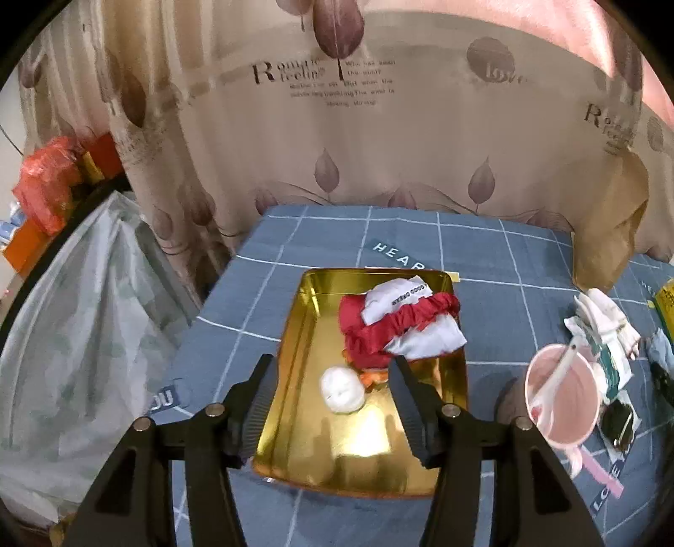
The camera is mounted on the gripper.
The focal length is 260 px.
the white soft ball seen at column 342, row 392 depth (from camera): 225 mm.
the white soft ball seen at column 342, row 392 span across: 38 mm.
